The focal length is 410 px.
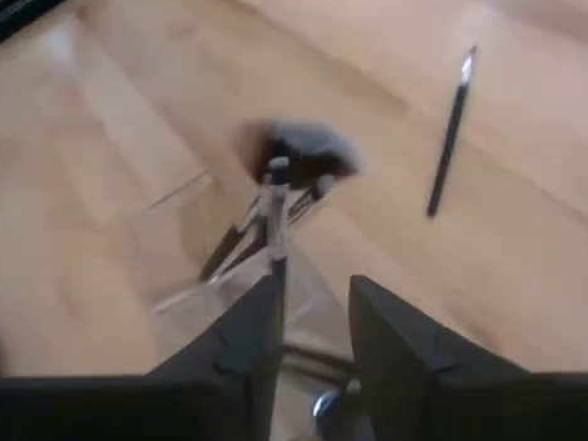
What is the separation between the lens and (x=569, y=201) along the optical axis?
9.04 inches

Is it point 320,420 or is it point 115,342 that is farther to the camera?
point 115,342

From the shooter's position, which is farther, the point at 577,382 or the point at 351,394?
the point at 351,394

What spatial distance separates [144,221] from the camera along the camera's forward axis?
0.977ft

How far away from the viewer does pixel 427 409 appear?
6.4 centimetres

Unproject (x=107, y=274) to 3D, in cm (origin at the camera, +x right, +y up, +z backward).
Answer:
(-13.3, -3.8, -28.3)

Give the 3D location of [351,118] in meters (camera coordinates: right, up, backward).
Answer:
(0.041, 0.074, -0.297)

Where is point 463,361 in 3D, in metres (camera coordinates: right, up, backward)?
(0.026, -0.022, -0.064)

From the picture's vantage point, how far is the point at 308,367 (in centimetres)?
22.0

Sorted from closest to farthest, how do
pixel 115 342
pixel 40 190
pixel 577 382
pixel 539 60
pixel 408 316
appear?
pixel 577 382
pixel 408 316
pixel 115 342
pixel 539 60
pixel 40 190

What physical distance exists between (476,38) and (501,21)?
0.023 meters

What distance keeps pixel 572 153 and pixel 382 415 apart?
23.1cm

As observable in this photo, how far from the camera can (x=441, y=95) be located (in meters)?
0.287

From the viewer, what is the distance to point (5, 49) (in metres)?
0.487

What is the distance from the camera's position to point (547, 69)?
276 millimetres

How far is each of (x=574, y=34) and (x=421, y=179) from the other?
0.153 m

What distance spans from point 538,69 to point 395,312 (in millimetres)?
271

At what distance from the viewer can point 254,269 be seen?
256 mm

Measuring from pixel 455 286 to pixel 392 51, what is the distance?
19.3 centimetres

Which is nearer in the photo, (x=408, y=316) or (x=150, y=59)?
(x=408, y=316)

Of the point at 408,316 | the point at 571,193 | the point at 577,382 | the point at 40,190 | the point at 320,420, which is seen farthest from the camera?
the point at 40,190

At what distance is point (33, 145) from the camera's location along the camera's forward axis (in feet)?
1.239

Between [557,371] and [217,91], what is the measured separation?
304 mm
